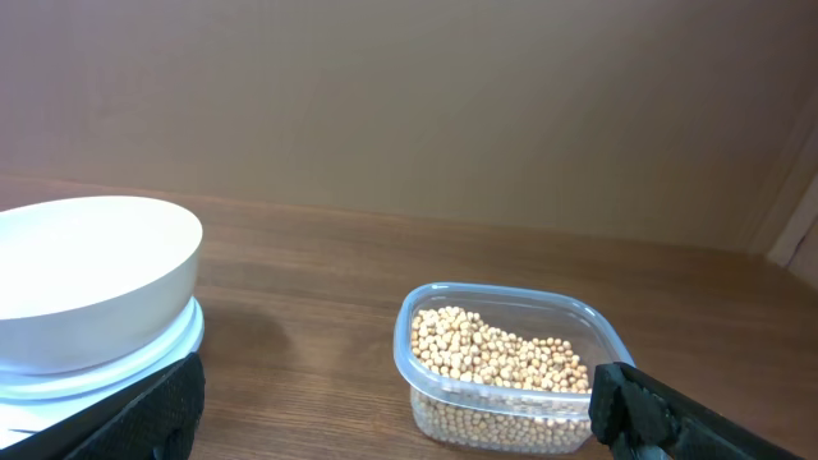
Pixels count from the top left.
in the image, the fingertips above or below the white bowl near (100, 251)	below
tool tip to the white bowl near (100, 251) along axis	24 cm
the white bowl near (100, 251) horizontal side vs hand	left
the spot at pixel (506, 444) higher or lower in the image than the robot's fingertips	lower
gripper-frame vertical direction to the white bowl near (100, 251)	down
